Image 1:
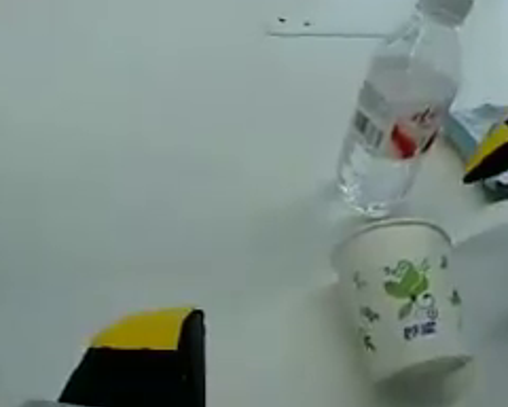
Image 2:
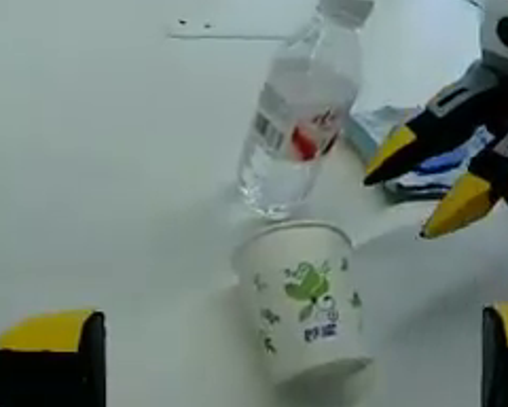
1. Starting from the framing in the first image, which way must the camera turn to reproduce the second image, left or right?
right
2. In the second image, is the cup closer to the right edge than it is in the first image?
no
